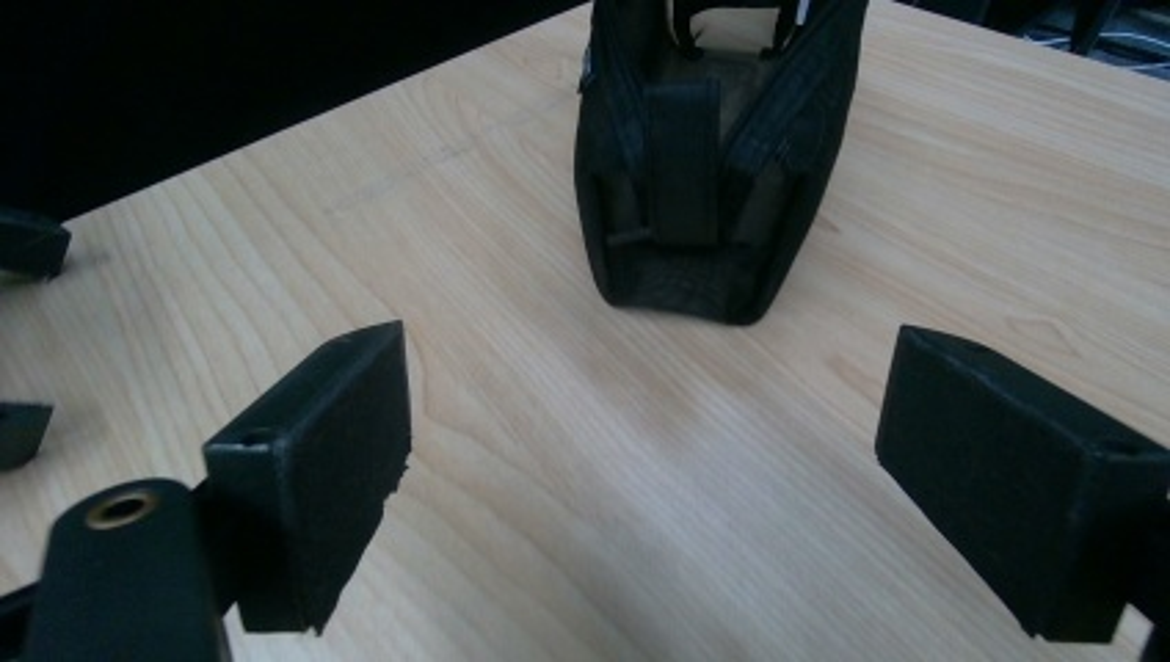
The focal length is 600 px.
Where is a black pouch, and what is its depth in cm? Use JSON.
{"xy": [707, 128], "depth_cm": 14.6}
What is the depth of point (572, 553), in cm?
15.6
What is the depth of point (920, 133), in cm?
26.7
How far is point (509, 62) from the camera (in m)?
0.337
